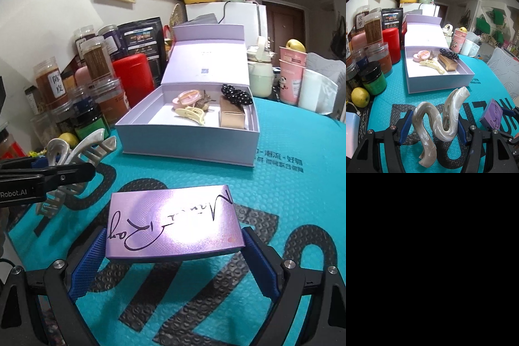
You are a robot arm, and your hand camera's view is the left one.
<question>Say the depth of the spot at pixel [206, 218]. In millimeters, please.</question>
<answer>From the viewpoint of this photo, the spot at pixel [206, 218] is 106 millimeters away.</answer>
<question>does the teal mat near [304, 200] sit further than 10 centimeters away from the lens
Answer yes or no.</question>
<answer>Yes.</answer>
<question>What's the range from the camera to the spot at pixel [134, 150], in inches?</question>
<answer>The distance from the camera to the spot at pixel [134, 150] is 11.4 inches.</answer>
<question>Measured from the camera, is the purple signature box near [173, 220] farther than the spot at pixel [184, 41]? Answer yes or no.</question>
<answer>No.</answer>
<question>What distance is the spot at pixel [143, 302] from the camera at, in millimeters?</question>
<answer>The camera is separated from the spot at pixel [143, 302] by 125 millimeters.</answer>
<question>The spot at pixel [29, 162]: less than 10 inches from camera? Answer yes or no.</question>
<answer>Yes.</answer>
